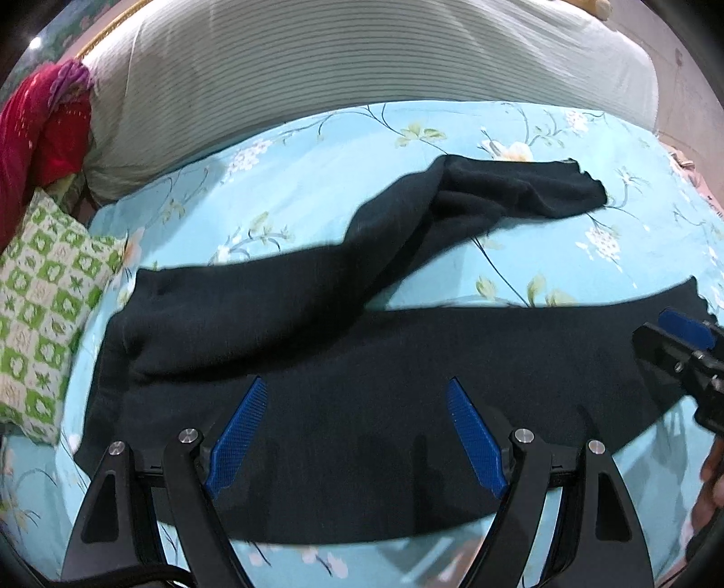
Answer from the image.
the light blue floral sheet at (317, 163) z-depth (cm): 31.8
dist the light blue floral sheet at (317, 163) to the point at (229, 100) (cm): 18.8
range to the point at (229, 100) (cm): 30.0
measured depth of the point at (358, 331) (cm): 20.4
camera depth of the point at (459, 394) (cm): 10.2
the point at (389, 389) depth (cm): 17.9
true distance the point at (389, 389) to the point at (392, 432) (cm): 3.0
